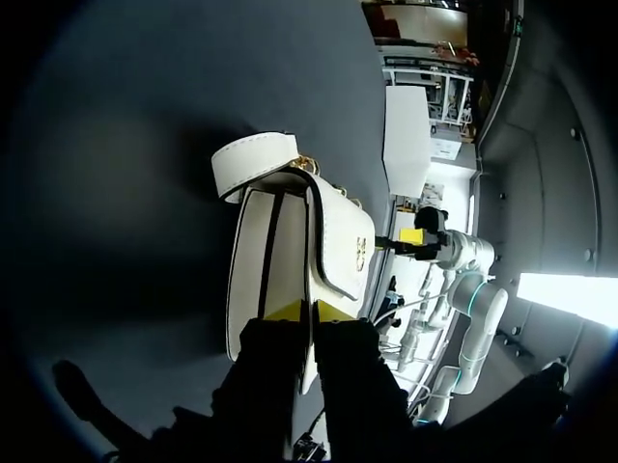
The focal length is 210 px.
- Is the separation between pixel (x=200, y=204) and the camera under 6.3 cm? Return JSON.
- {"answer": false}
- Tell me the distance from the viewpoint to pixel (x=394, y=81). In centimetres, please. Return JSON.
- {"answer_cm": 232.7}
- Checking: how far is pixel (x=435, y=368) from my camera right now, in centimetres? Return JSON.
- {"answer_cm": 350.7}
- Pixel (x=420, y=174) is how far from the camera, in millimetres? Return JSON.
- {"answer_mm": 548}
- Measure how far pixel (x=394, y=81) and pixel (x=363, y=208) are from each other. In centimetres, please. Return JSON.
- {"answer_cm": 317.5}
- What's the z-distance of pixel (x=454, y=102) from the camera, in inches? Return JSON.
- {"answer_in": 98.7}
